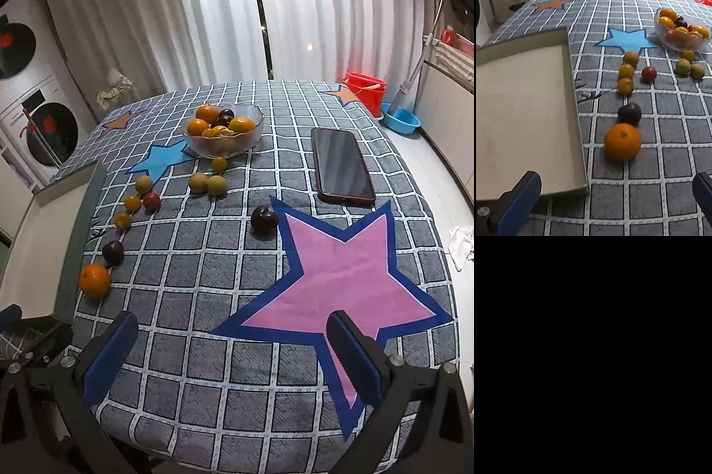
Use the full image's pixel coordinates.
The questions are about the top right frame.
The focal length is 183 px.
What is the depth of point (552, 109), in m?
0.228
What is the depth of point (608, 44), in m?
0.322
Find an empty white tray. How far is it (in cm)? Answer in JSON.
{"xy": [507, 110], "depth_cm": 22.3}
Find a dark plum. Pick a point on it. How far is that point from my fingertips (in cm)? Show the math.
Where the fingertips would meet: at (615, 167), depth ≈ 13.1 cm
Dark plum: at (629, 113), depth ≈ 21.1 cm
Ahead = object depth - fingertip depth = 21.1 - 13.1 = 8.0 cm
Right of the fingertips ≈ 1.7 cm
Down from the fingertips ≈ -4.3 cm
Straight-line distance = √(ahead² + right² + down²) = √(8.0² + 1.7² + (-4.3)²) = 9.2 cm
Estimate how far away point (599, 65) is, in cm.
28.4
